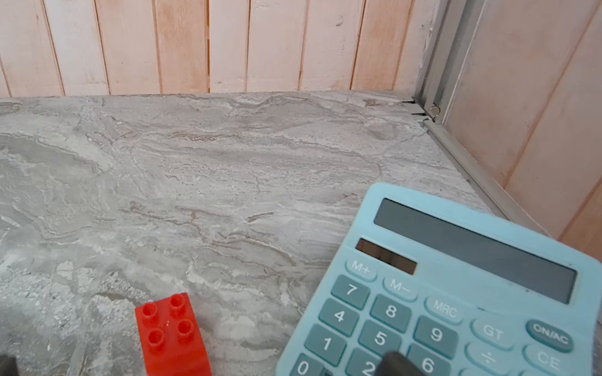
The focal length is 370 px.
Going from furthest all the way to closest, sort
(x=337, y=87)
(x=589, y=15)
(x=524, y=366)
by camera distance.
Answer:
(x=337, y=87)
(x=589, y=15)
(x=524, y=366)

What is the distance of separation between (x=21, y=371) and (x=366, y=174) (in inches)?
11.74

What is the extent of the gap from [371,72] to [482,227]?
11.31 inches

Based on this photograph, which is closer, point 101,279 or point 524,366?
point 524,366

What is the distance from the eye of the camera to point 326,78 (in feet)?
1.599

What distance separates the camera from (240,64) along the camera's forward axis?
1.493 feet

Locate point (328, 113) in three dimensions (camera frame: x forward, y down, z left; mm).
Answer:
(445, -80, -26)

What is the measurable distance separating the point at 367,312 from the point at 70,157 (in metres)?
0.298

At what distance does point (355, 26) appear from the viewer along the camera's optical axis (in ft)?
1.513

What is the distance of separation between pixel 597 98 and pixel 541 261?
15.3cm

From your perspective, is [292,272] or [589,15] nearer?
[292,272]

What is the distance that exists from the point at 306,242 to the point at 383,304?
0.078 meters

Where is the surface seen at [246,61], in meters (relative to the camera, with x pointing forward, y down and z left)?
(0.455, -0.148, 0.069)

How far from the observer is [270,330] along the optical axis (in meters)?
0.231

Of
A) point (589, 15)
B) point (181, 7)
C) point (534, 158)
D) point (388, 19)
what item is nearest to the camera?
point (589, 15)

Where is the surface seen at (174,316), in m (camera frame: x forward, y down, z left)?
(0.203, 0.068, 0.072)

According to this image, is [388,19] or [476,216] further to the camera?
[388,19]

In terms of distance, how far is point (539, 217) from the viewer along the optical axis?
37.7cm

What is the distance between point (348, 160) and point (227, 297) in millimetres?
187

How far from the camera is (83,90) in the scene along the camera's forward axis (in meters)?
0.434

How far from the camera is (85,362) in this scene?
194 mm

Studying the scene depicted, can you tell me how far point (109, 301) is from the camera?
0.732 feet

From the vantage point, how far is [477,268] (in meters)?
0.240
